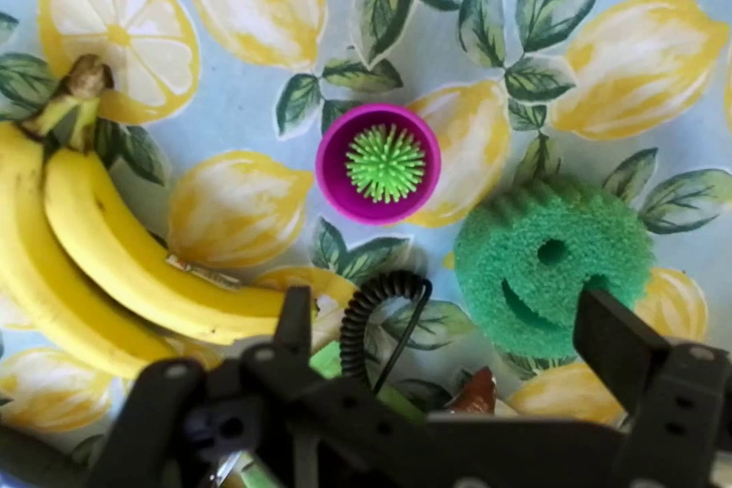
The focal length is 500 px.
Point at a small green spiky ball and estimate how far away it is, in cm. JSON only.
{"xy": [385, 158], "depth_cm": 25.0}
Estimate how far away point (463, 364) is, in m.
0.328
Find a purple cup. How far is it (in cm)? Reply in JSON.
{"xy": [375, 214], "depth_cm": 25.6}
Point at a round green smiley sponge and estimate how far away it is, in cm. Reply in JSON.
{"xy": [554, 239], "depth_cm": 26.0}
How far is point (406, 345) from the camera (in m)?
0.320
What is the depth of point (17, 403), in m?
0.333
